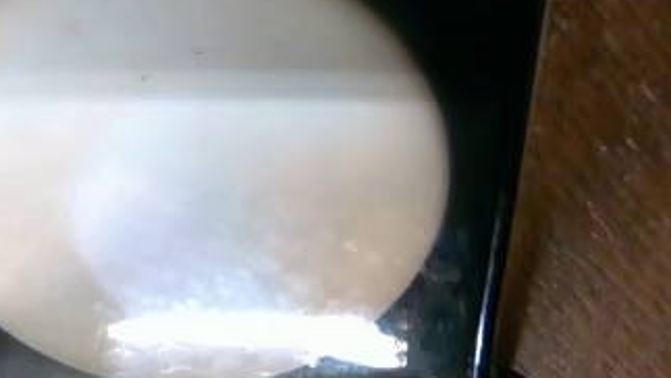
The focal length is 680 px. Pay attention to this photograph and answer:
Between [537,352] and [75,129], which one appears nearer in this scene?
[75,129]

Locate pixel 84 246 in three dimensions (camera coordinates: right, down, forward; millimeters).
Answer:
(-28, 6, 72)

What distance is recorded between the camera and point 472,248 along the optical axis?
83 millimetres

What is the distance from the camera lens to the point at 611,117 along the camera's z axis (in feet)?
0.269

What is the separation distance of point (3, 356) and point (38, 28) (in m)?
0.043

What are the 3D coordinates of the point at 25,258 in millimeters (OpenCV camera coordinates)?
(-35, 8, 72)

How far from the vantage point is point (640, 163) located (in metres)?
0.086

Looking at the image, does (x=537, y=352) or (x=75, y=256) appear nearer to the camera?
(x=75, y=256)

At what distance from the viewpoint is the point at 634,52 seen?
0.078 m

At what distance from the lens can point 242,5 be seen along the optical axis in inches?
2.47

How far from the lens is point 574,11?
0.243 ft

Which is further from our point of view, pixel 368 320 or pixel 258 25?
pixel 368 320

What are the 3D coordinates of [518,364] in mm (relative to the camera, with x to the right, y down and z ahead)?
(26, 25, 103)

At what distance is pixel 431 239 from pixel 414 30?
0.081 ft

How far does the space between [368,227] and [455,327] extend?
0.020 metres

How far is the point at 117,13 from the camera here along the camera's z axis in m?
0.061

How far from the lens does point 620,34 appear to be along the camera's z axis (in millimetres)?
76

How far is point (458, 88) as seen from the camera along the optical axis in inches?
2.83
